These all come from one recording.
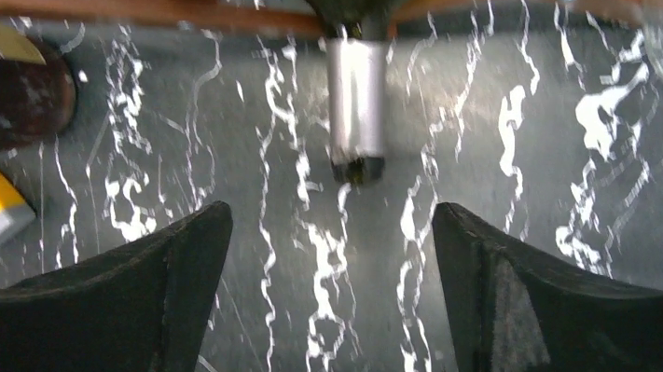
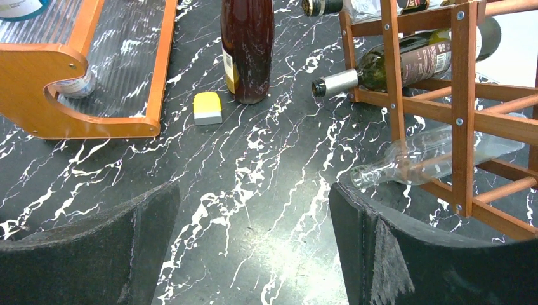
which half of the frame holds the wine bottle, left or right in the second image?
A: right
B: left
A
